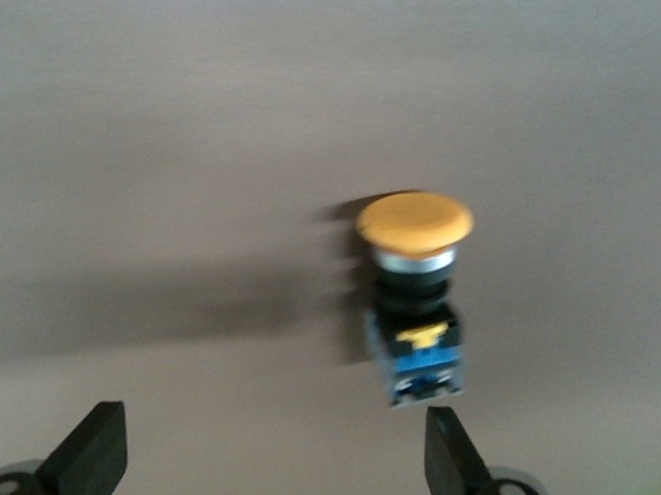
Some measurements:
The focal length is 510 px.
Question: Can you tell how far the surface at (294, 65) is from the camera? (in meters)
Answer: 0.169 m

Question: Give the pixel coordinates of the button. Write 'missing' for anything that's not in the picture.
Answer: (414, 295)

